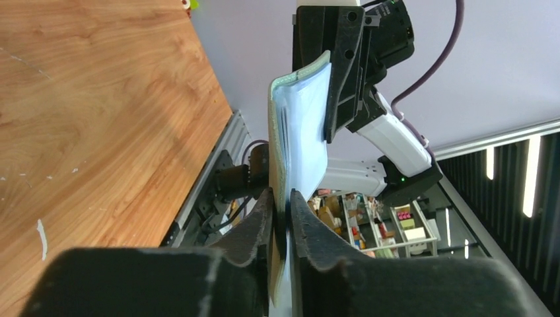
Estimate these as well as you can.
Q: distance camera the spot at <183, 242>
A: approximately 16.5 in
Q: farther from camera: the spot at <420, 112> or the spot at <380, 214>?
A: the spot at <380, 214>
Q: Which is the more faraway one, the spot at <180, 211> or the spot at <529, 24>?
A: the spot at <529, 24>
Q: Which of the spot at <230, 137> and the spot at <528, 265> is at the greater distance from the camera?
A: the spot at <528, 265>
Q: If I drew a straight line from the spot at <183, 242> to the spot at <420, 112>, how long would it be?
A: approximately 26.4 in
